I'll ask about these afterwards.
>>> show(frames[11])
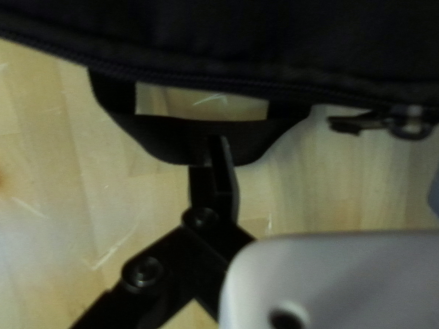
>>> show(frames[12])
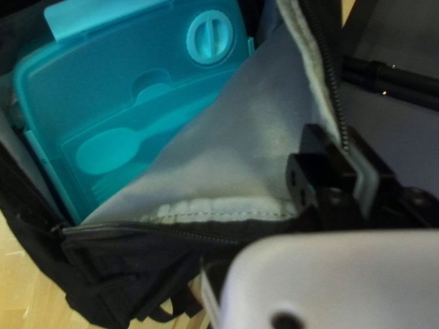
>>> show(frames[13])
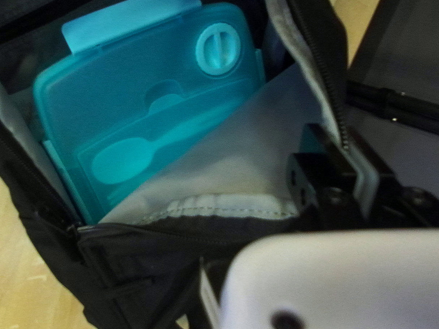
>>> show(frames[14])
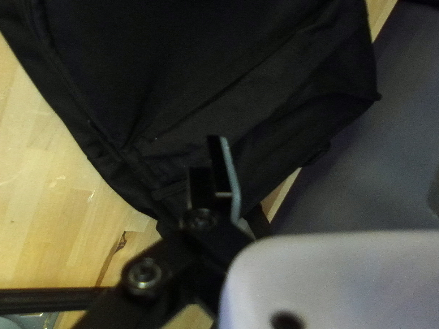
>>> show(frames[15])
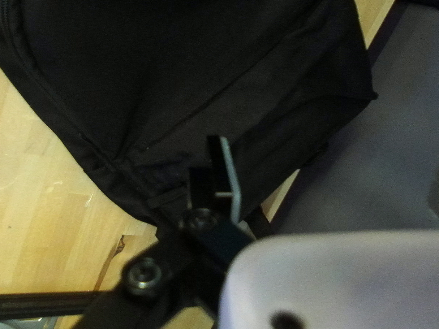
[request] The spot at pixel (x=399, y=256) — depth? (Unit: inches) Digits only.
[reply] 3.1
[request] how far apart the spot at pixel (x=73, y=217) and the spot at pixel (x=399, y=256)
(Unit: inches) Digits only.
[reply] 15.7
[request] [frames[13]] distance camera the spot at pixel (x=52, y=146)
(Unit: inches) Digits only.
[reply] 10.9
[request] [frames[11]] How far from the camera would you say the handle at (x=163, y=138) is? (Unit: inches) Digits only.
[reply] 7.9
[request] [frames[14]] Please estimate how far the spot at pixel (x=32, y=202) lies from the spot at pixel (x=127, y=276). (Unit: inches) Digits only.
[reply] 13.6
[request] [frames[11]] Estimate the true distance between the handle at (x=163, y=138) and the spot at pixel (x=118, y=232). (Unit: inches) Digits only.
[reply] 3.0
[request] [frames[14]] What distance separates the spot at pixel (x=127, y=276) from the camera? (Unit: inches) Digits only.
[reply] 3.6
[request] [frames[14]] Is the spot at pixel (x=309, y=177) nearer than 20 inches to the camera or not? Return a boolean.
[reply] False
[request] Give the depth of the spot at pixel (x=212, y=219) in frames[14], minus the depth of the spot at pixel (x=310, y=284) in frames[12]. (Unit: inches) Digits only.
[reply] 1.3
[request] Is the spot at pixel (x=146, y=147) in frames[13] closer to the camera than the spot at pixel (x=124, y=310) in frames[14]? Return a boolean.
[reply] False
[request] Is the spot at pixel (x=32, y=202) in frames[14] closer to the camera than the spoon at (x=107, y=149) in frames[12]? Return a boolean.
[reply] False
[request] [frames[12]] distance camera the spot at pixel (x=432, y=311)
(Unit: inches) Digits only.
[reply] 2.7
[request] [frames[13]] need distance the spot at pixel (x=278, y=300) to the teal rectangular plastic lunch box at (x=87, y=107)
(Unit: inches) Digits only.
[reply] 9.6
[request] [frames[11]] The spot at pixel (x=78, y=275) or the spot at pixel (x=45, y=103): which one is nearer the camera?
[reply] spot at pixel (x=45, y=103)
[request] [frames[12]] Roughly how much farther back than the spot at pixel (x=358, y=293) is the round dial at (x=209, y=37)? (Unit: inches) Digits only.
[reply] 9.1
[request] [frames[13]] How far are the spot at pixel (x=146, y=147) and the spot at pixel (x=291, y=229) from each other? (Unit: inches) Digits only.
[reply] 8.6
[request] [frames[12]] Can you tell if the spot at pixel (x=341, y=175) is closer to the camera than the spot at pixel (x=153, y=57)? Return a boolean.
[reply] True
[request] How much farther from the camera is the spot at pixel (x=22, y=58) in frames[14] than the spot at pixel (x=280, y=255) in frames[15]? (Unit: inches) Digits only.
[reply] 9.0
